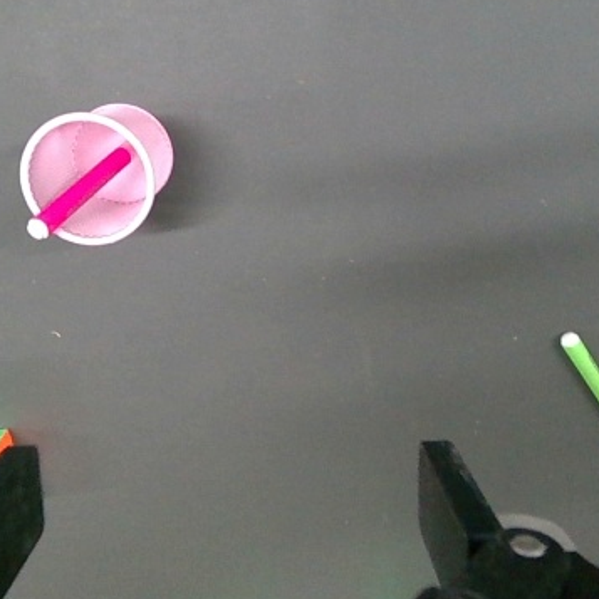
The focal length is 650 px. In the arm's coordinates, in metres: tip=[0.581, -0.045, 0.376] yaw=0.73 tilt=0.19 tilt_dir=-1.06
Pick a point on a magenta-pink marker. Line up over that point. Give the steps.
Magenta-pink marker: pixel (103, 161)
Going straight down, the gripper lands at: (279, 191)
Error right in the image ~ -0.126 m
Error up in the image ~ 0.035 m
Image right, in the arm's axes = (cos(yaw), sin(yaw)) = (cos(0.73), sin(0.73)) = (0.745, 0.667)
Image up, in the arm's axes = (-sin(yaw), cos(yaw)) = (-0.667, 0.745)
Move = error right * image right + error up * image up = -0.126 * (0.745, 0.667) + 0.035 * (-0.667, 0.745) = (-0.117, -0.058) m
Goal = tip + move = (0.581, -0.045) + (-0.117, -0.058) = (0.464, -0.103) m
Length of the move = sqrt((-0.117)**2 + (-0.058)**2) = 0.131 m
Lined up before moving (within 0.02 m)? 0.131 >= 0.02, so no
